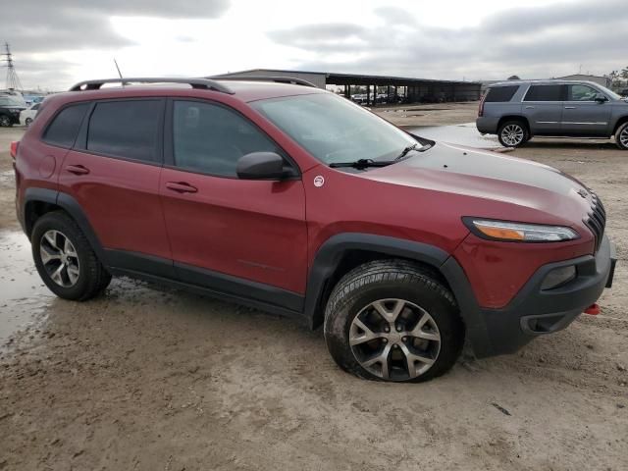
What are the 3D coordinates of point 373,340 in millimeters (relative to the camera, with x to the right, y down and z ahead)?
(339, 603, 2930)

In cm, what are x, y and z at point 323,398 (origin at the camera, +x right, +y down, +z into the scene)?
(5, 91, 284)

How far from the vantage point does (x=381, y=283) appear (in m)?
2.75

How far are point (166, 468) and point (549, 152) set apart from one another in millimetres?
12803

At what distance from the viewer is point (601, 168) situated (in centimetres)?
1005

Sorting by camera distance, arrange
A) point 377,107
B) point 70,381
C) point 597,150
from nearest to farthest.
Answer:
point 70,381 < point 597,150 < point 377,107

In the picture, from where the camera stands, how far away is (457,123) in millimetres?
24328

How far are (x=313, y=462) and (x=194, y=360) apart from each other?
1208 mm

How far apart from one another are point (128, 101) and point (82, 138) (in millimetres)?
507

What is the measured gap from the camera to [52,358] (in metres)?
3.35

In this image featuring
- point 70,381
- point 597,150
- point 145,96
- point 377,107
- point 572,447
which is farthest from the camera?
point 377,107

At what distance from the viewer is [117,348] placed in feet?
11.3

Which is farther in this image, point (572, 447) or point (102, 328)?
point (102, 328)

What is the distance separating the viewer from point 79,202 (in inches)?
152

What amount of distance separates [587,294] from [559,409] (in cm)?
62

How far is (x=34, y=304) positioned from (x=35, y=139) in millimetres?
1343

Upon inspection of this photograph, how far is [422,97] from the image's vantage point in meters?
76.9

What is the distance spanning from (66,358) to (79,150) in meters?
1.56

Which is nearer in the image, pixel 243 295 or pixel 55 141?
pixel 243 295

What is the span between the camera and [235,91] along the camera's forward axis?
3.36m

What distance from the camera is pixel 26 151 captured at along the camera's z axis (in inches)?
165

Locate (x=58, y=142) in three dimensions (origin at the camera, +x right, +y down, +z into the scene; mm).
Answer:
(-2006, -728, 4023)

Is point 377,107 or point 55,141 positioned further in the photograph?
point 377,107
